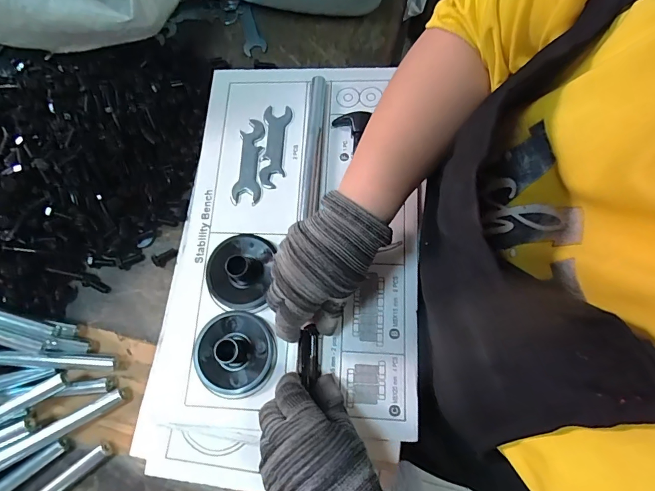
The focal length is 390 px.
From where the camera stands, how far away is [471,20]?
0.28 m

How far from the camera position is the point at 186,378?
0.35 metres

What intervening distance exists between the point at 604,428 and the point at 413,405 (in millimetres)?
188

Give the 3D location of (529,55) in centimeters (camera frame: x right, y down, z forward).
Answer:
(13.6, -12.7, 26.1)

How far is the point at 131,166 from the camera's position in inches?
16.40

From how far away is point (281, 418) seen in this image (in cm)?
28.7

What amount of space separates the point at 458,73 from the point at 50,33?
39.5 cm

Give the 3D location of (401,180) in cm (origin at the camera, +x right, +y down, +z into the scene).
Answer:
(5.8, -5.0, 30.2)

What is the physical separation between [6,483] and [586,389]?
0.48 m

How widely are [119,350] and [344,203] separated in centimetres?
28.9

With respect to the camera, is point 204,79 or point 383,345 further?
point 204,79

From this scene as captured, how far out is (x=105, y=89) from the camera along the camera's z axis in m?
0.42

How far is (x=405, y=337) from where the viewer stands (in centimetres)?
34.7

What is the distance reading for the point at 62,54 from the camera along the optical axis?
1.411ft

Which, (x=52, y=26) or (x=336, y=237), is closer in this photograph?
(x=336, y=237)

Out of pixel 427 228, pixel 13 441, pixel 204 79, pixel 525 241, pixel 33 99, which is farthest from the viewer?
pixel 204 79

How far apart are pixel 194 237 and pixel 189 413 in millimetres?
166

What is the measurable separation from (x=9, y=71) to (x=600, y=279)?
56.1 centimetres

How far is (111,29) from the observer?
400mm

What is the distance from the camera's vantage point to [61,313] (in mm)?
411

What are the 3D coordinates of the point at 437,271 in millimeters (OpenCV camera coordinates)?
(81, 19, 285)

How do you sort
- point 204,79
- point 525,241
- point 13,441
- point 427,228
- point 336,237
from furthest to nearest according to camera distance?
point 204,79 > point 13,441 > point 427,228 > point 336,237 > point 525,241

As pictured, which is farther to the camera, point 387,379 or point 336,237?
point 387,379
